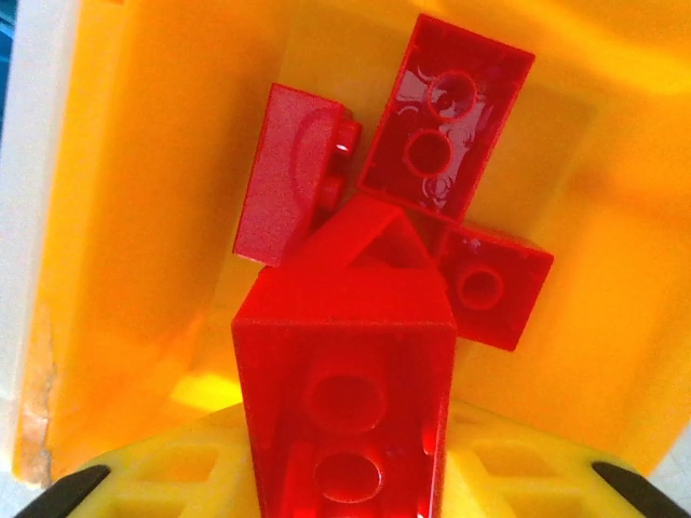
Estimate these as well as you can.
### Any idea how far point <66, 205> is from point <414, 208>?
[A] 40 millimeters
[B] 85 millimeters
[B] 85 millimeters

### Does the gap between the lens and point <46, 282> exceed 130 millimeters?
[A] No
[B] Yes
[A] No

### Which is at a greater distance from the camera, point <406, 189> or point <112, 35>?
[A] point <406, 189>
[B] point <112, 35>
[A] point <406, 189>

